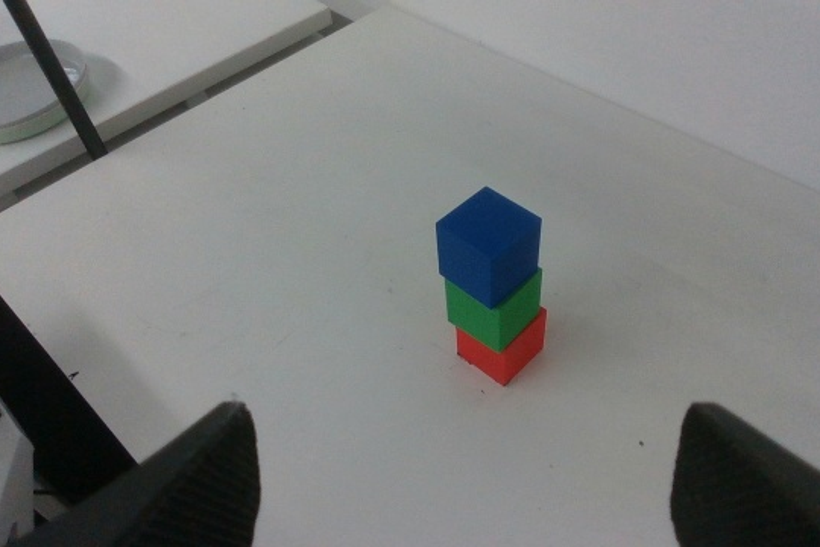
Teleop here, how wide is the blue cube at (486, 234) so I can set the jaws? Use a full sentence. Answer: From the image, the width of the blue cube at (486, 234) is estimated at 7.1 cm.
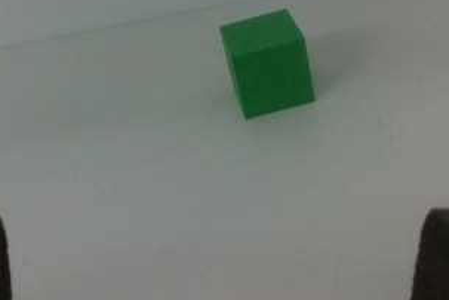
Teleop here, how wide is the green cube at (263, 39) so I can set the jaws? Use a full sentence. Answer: From the image, the width of the green cube at (263, 39) is estimated at 5.0 cm.
